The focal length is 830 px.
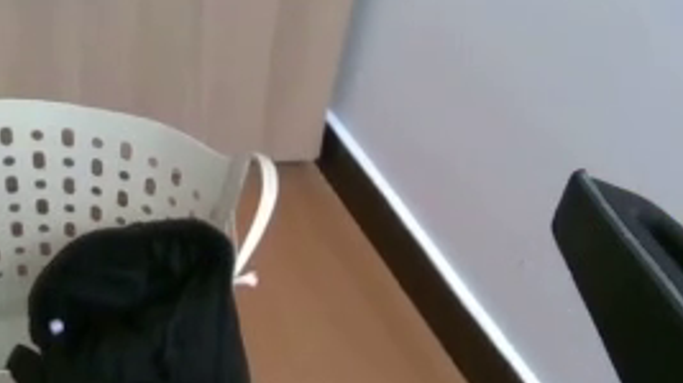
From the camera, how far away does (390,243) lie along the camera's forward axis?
1.247 metres

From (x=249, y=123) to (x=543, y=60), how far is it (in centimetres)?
51.4

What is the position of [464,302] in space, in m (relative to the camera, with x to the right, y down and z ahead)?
(0.153, 0.145, 1.116)

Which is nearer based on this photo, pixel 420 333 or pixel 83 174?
pixel 83 174

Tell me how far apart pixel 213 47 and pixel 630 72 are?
56.5 centimetres

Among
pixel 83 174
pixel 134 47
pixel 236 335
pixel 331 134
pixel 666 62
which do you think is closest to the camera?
pixel 236 335

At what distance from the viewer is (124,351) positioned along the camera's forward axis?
0.616 meters

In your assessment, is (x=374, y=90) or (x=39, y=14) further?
(x=374, y=90)

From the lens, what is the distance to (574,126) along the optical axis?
0.909 metres

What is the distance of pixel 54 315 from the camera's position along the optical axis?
1.997 feet

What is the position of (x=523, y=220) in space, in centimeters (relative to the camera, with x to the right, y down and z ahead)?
(20.1, 3.5, 100.2)

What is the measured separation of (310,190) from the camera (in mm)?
1374

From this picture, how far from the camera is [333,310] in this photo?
3.855 ft

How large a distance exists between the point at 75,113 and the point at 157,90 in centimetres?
29.3

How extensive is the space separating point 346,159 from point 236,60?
23.9cm

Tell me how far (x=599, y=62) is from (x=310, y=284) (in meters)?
0.515

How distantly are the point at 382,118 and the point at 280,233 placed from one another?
0.229 meters

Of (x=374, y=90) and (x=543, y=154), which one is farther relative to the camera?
(x=374, y=90)

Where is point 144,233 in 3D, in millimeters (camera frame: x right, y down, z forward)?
(-162, 35, 669)

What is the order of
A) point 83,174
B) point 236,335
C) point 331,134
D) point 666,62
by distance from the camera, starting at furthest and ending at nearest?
point 331,134 > point 83,174 > point 666,62 > point 236,335

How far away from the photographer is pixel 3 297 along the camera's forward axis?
1004 millimetres

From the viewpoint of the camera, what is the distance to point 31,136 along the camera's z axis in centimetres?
90.3

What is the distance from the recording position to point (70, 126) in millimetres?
903
